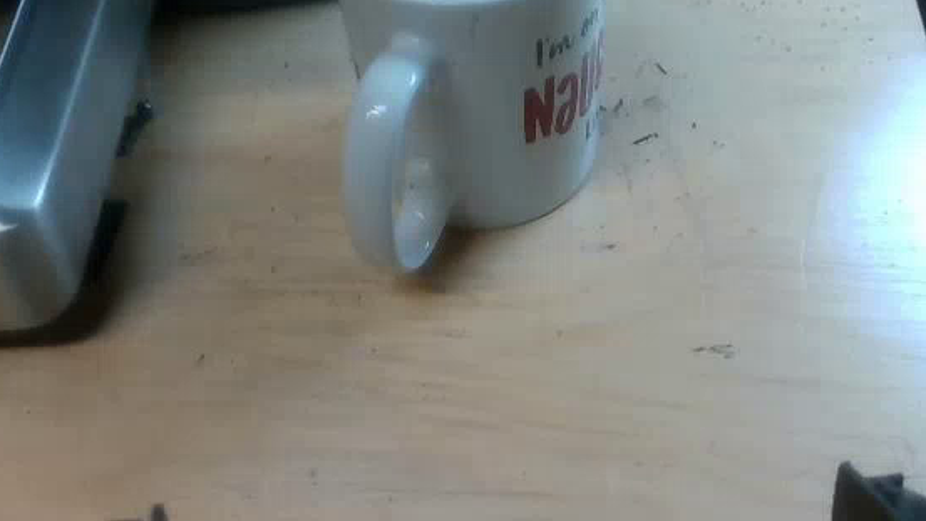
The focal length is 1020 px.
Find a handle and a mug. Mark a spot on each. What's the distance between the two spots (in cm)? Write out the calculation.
Handle: at (399, 196), depth: about 29.9 cm
Mug: at (474, 37), depth: about 28.0 cm
Offset across the image: about 4.6 cm
Depth offset = 29.9 - 28.0 = 1.9 cm
Distance = sqrt(offset across the image^2 + depth offset^2) = sqrt(4.6^2 + 1.9^2) = 5.0 cm
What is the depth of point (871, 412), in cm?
30.6
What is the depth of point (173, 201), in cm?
36.8
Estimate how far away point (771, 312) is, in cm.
32.7
